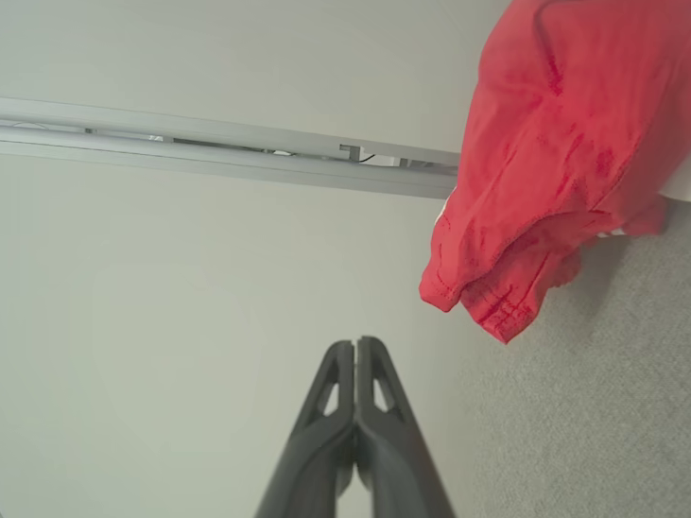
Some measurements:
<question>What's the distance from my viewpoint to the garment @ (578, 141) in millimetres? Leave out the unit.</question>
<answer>206</answer>
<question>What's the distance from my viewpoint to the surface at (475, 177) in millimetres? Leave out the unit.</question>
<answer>274</answer>
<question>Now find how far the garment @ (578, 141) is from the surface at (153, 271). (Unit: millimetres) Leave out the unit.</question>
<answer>722</answer>
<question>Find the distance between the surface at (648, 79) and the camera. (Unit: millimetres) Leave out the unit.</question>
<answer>179</answer>
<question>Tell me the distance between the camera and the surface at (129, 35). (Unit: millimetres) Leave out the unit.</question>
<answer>645</answer>
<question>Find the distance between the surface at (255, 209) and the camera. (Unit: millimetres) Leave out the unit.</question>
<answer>739</answer>
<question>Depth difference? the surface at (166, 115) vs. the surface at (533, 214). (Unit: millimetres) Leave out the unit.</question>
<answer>479</answer>
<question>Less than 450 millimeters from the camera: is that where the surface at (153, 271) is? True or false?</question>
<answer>false</answer>
